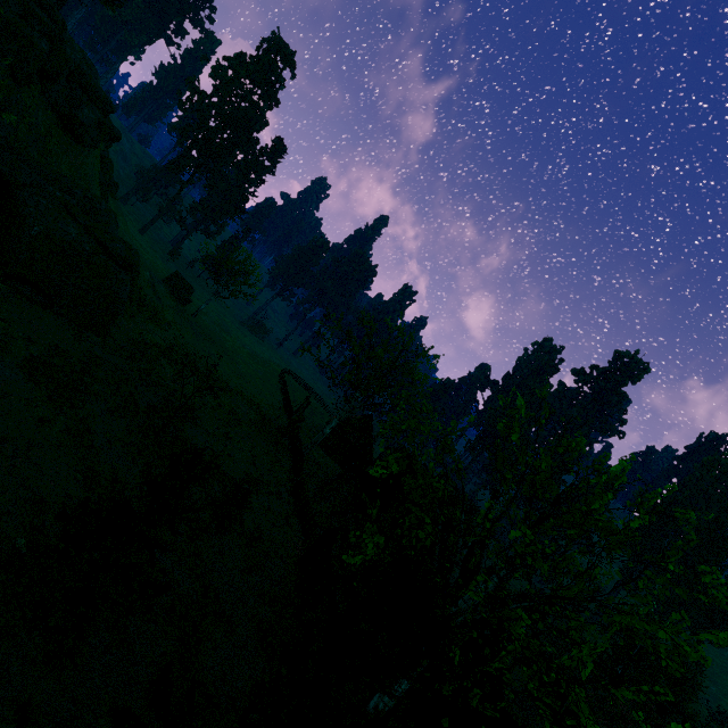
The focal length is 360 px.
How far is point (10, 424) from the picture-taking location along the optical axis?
12977 mm

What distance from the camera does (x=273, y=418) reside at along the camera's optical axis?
39000mm

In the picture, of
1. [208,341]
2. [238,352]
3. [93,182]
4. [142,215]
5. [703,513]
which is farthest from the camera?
[142,215]

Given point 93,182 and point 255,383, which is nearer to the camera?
point 93,182

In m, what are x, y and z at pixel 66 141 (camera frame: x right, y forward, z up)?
(-22.87, 27.98, 17.10)

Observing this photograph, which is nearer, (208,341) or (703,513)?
(208,341)

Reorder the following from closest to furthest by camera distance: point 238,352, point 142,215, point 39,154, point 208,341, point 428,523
point 428,523 → point 39,154 → point 208,341 → point 238,352 → point 142,215

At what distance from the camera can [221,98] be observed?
62.9 metres

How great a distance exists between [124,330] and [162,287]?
45.5ft

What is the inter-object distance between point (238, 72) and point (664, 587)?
8366 centimetres

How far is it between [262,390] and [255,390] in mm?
2602

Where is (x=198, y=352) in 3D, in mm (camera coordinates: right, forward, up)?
(-16582, 36469, 1197)

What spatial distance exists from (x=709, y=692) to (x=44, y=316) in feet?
368

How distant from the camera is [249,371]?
159ft

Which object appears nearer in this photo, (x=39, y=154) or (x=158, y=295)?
(x=39, y=154)

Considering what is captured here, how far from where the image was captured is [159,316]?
3397cm

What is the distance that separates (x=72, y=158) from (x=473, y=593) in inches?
1547

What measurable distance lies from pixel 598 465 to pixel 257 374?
4508 cm

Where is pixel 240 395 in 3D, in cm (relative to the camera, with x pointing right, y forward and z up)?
(-1239, 3653, -314)

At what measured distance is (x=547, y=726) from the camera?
9258 millimetres

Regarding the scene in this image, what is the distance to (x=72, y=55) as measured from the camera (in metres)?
24.8

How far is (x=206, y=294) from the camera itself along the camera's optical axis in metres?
79.4

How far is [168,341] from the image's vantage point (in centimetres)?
3200
